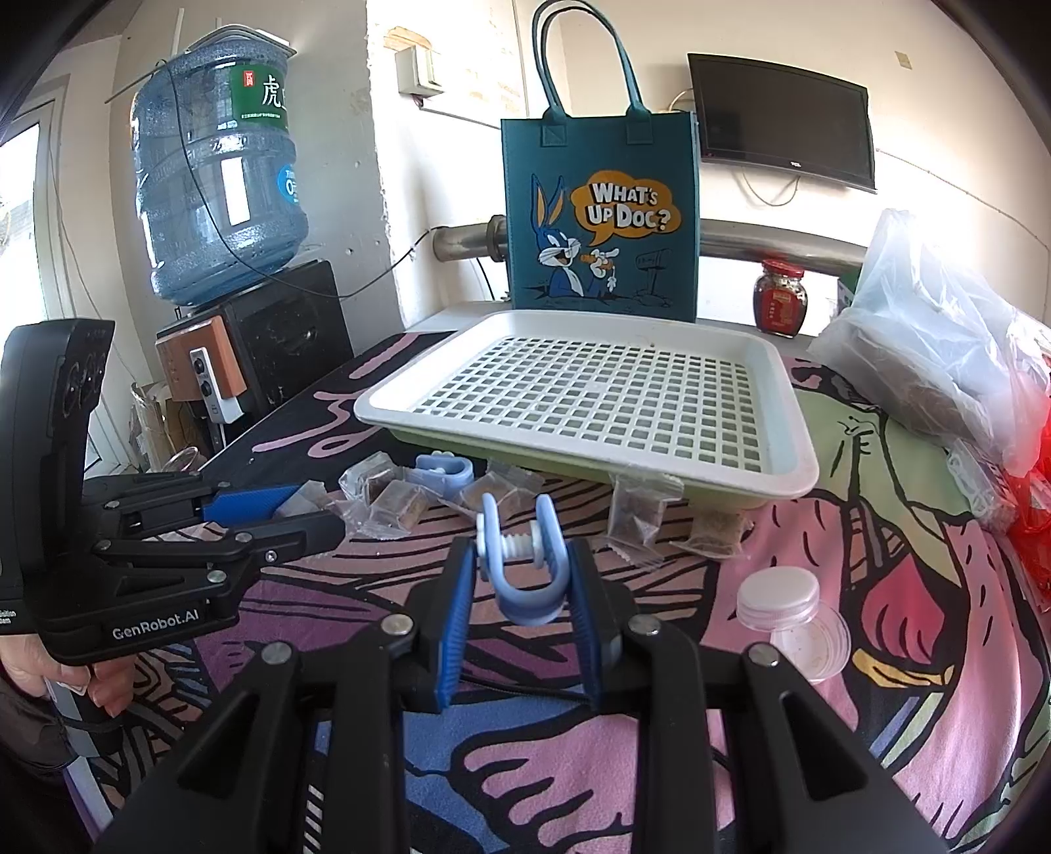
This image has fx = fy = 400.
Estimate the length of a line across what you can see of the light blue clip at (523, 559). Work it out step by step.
Physical size ≈ 2.6 cm
Edges: (479, 559), (568, 559)
Apparent size = 568 − 479 = 89 px
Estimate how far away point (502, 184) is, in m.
0.80
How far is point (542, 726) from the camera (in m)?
0.12
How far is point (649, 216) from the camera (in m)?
0.42
